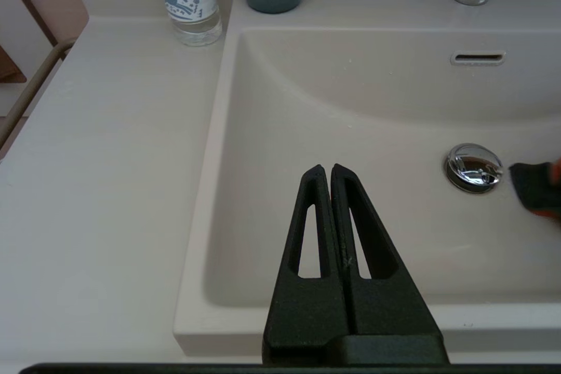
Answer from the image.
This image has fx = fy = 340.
Q: Quick check: width of the chrome drain plug at (473,168)? Reply in plain English.
A: My estimate is 0.071 m.
Q: Camera distance of the chrome drain plug at (473,168)? Reply in plain English.
A: That's 0.435 m.
